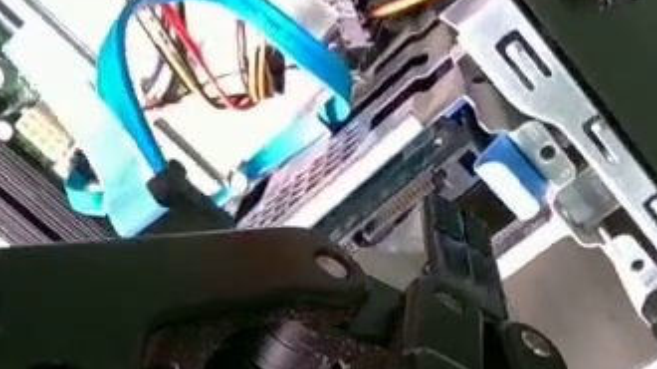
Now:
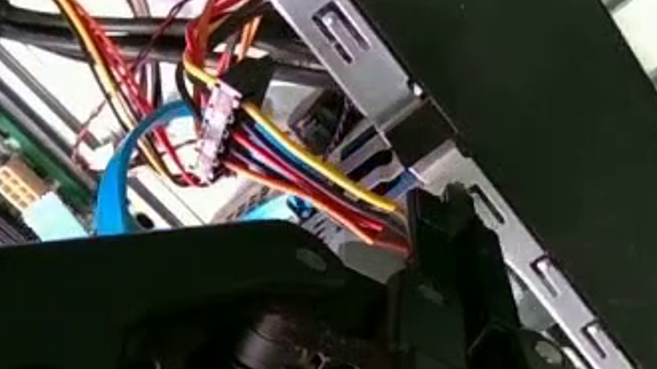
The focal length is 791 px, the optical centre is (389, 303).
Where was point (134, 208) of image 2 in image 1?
[166, 154]
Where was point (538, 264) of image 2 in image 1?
[591, 126]
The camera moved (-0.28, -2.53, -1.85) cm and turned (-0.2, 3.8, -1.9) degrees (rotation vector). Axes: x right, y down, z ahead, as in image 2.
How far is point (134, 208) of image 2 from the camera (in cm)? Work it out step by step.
Same point in image 1: (166, 154)
Lens distortion: small
Without the rotation = (166, 154) rotated by (0.2, -3.8, 1.9) degrees = (113, 140)
Shift in y = 140 - 208 = -68 px
Pixels from centre = 140 - 303 = -163 px
Depth = (focal length * move down - pixels from centre * move ahead) / shift = (791 * (-2.53) - (-163) * (-1.85)) / (-68) = (-2001.23 - 301.55) / (-68) = -2302.78 / (-68) = 33.9 cm
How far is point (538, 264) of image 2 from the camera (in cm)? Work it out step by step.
Same point in image 1: (591, 126)
Lens distortion: small
Without the rotation = (591, 126) rotated by (0.2, -3.8, 1.9) degrees = (542, 132)
Shift in y = 132 - 264 = -132 px
Pixels from centre = 132 - 303 = -171 px
Depth = (focal length * move down - pixels from centre * move ahead) / shift = (791 * (-2.53) - (-171) * (-1.85)) / (-132) = (-2001.23 - 316.35) / (-132) = -2317.58 / (-132) = 17.6 cm
